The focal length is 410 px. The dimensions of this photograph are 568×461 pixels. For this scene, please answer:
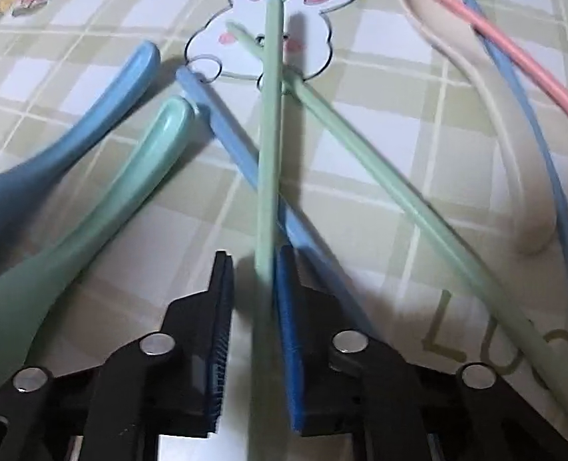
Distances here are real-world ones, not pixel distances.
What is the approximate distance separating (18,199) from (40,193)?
0.011 m

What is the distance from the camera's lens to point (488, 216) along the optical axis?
12.9 centimetres

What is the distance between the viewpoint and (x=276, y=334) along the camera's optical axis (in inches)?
4.89

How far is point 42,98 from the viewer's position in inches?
7.16

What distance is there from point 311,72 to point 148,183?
0.080m

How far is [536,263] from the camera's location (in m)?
0.120

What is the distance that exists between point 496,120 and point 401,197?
4.2 cm

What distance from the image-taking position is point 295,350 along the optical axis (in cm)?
8.3

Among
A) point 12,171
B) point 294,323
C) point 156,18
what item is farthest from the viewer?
point 156,18

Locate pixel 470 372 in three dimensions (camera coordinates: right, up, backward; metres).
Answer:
(0.036, -0.029, -0.071)

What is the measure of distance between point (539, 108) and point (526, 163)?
4.7 centimetres

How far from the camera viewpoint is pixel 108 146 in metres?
0.162

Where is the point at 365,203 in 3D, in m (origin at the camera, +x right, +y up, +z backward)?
(0.028, 0.009, -0.137)

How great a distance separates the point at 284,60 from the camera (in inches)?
6.55

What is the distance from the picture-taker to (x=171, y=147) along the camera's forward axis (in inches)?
5.68

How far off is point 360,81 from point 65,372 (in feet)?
0.522

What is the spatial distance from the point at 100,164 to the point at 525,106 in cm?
17.6

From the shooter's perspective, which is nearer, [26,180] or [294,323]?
[294,323]

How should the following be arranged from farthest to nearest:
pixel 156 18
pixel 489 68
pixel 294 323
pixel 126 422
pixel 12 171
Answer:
pixel 156 18
pixel 12 171
pixel 489 68
pixel 294 323
pixel 126 422

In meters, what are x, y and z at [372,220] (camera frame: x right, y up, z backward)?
(0.029, 0.003, -0.134)

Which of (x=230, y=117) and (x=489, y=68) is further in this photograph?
(x=230, y=117)

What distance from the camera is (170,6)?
0.639 feet
